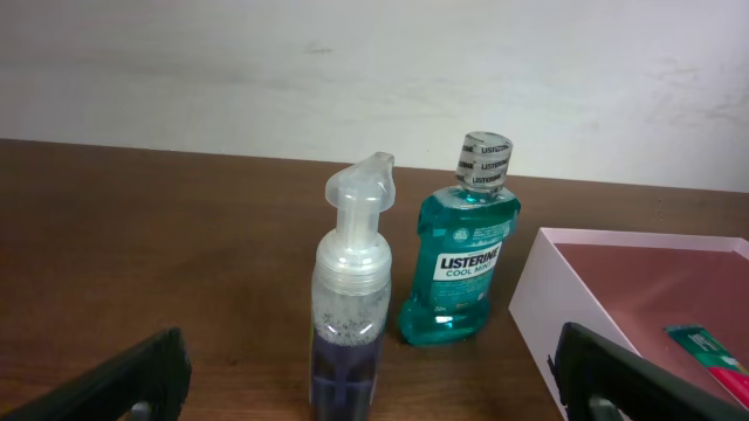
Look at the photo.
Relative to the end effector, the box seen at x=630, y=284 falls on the right.
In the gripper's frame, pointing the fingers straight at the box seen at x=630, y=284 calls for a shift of 23.5 cm to the right and 14.2 cm down.
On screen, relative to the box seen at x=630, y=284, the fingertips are lower.
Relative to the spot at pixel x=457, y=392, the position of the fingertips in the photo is higher.
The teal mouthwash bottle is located 16.7 cm from the end effector's fingertips.
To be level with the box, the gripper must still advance 21.2 cm.
